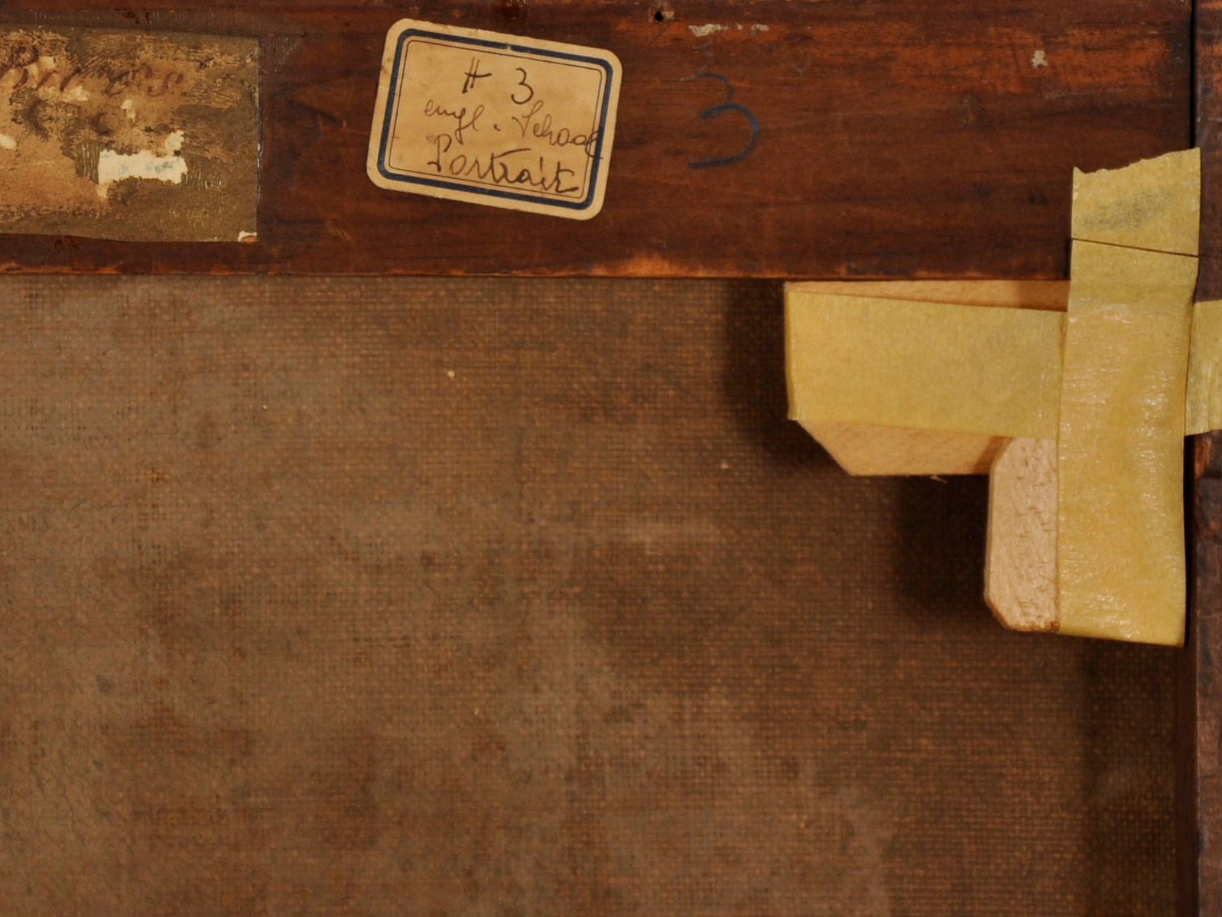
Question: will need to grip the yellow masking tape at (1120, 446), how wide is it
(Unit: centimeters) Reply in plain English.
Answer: Edge to edge, the yellow masking tape at (1120, 446) spans 2 centimeters.

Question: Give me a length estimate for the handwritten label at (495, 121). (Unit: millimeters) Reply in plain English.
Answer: In the real world, the longest dimension of the handwritten label at (495, 121) is about 46 millimeters.

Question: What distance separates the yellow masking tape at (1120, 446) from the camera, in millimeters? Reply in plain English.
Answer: Seen from the camera, the yellow masking tape at (1120, 446) lies at a depth of 316 millimeters.

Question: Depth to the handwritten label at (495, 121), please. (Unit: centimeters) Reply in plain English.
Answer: The estimated depth of the handwritten label at (495, 121) from the camera is 32 centimeters.

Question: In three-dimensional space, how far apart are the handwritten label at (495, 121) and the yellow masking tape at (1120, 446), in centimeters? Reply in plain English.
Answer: The distance from the handwritten label at (495, 121) to the yellow masking tape at (1120, 446) is 14 centimeters.

